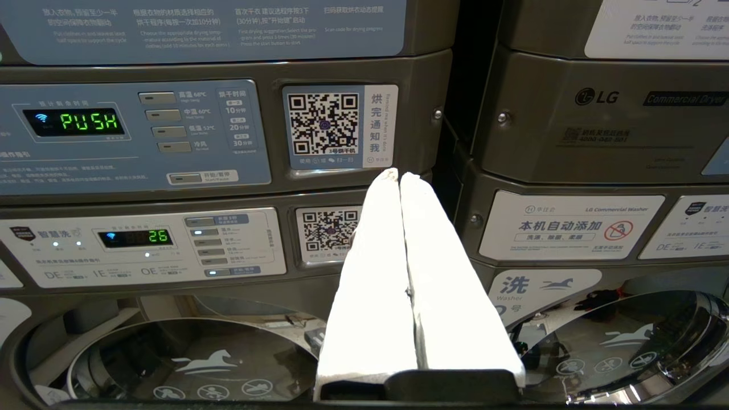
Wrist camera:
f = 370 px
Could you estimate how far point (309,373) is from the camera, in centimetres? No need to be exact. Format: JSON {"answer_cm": 65}
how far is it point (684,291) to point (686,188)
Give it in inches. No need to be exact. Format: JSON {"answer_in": 11}
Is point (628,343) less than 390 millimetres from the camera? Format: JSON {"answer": false}
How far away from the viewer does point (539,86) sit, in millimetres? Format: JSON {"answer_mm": 338}
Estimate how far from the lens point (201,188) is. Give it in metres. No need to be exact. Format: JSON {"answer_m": 0.36}
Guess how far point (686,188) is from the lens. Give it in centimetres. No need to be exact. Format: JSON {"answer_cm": 41}
